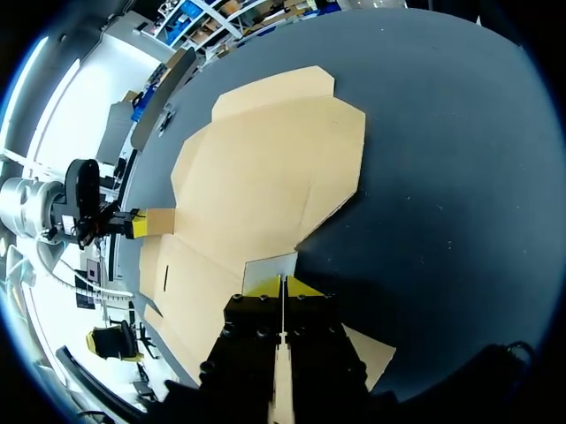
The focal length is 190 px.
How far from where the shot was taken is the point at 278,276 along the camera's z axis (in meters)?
0.100

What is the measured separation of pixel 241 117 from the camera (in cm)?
20.3

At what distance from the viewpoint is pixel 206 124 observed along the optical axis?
25.7 centimetres

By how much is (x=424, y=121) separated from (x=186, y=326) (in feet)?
1.051

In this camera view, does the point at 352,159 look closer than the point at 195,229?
Yes

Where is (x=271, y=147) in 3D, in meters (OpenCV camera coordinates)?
(-0.013, -0.058, 0.162)

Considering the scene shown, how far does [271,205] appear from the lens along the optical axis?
146mm

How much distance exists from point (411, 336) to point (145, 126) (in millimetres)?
1959

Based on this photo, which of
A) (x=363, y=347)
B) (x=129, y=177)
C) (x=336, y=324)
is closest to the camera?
(x=336, y=324)

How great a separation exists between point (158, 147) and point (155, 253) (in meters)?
0.311

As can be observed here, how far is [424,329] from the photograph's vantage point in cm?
7.1

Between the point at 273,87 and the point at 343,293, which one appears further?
the point at 273,87

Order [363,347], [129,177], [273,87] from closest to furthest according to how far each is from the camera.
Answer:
[363,347] → [273,87] → [129,177]

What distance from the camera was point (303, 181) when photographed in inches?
5.30

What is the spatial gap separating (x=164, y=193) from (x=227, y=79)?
0.245 metres

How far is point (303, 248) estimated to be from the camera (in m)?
0.126

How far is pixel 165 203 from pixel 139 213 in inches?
2.64

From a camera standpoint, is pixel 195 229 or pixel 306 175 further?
pixel 195 229

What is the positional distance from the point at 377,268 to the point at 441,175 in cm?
7.4

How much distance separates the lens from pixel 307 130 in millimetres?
145

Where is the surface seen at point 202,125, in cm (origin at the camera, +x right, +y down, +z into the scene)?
(-13.5, -14.2, 26.2)

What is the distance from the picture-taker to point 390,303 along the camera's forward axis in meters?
0.088

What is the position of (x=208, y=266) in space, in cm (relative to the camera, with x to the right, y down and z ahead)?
(-7.8, 5.5, 17.4)
